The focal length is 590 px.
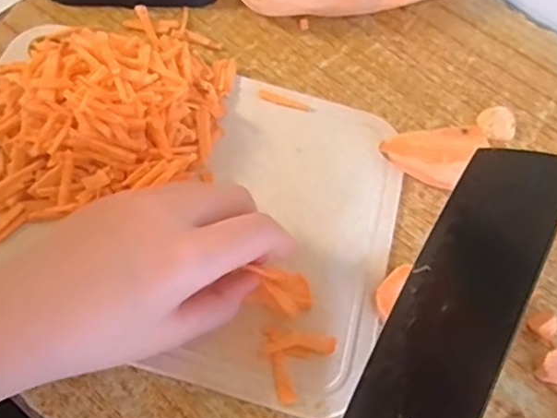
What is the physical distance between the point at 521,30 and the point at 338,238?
19.7 cm

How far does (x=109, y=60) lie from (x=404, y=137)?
0.16m

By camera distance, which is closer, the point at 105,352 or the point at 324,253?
the point at 105,352

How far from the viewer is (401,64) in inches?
14.42

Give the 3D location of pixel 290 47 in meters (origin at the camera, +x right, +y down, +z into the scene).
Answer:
(0.007, -0.100, 0.362)

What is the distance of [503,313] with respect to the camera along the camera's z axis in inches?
9.22

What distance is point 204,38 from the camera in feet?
1.16

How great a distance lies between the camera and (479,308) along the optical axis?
244mm

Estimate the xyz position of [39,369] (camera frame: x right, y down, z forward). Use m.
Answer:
(-0.092, 0.062, 0.224)

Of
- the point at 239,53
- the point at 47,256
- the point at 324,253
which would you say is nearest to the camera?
the point at 47,256

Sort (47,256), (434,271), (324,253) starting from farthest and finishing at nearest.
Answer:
(324,253), (434,271), (47,256)

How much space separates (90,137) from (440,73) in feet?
0.71

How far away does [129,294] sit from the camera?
219mm

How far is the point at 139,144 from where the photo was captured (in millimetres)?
289

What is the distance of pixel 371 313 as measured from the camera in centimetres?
29.6

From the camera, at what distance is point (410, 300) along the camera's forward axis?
276 millimetres

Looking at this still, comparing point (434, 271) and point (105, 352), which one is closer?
point (105, 352)

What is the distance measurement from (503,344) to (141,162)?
182 mm

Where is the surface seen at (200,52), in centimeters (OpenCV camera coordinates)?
(-4.7, -9.4, 34.8)

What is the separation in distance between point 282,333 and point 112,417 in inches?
3.37

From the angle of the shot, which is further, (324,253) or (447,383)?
(324,253)

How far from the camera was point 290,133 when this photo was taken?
0.34 meters

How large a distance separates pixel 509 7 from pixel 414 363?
26.2 cm
